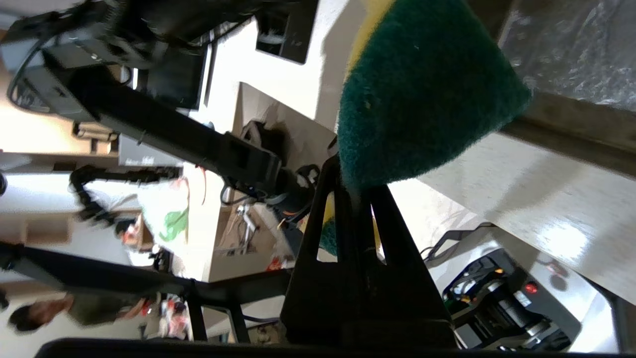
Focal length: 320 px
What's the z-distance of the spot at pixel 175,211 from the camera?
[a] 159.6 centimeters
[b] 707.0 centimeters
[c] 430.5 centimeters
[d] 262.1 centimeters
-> [a] 159.6 centimeters
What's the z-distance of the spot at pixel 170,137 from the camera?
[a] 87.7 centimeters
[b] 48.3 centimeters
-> [b] 48.3 centimeters
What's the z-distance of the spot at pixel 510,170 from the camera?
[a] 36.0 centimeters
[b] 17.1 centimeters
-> [a] 36.0 centimeters
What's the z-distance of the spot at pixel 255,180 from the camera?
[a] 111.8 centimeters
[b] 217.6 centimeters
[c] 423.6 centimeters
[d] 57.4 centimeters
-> [d] 57.4 centimeters
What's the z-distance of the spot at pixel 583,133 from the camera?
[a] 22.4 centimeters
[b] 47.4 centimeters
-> [b] 47.4 centimeters
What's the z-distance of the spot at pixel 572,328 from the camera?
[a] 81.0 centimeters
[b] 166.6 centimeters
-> [a] 81.0 centimeters
